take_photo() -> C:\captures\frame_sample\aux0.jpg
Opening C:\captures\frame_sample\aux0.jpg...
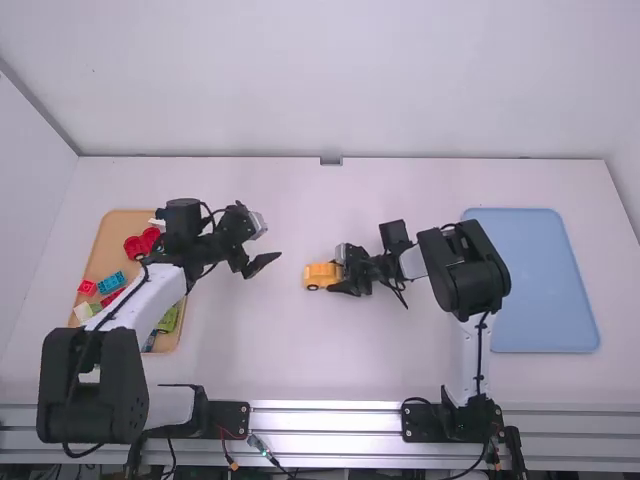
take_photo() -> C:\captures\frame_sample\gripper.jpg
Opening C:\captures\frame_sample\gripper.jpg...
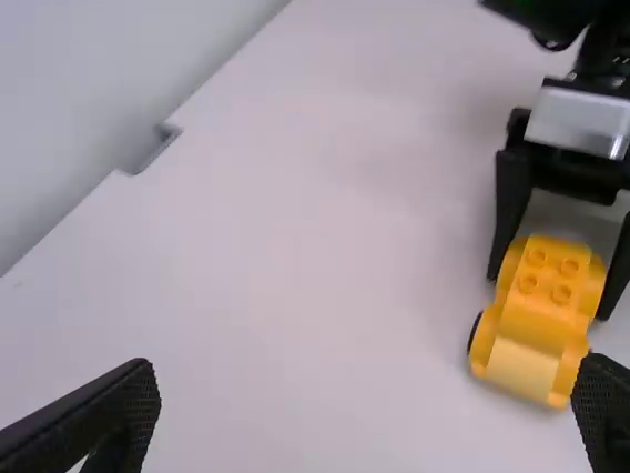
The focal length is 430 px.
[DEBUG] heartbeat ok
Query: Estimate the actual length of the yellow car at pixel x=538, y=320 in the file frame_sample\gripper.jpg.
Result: Around 88 mm.
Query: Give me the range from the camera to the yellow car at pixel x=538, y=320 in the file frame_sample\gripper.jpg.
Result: Around 218 mm.
